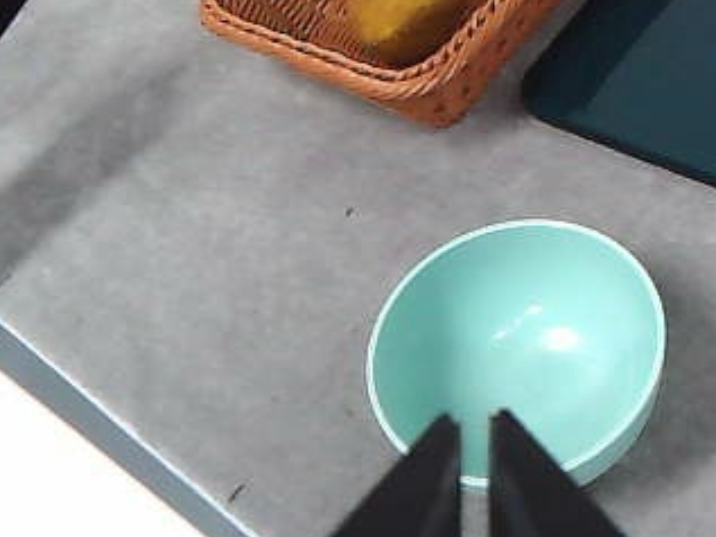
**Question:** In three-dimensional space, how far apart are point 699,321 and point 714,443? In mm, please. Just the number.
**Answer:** 57

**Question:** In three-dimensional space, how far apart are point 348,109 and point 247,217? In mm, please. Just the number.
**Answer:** 88

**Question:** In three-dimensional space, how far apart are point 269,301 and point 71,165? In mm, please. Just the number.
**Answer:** 196

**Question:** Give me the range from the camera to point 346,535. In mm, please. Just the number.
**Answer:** 94

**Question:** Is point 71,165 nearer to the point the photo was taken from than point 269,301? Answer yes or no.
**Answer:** No.

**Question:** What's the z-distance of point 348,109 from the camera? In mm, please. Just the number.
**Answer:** 595

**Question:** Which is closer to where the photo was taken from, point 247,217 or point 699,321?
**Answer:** point 699,321

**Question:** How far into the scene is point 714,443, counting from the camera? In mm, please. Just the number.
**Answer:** 402

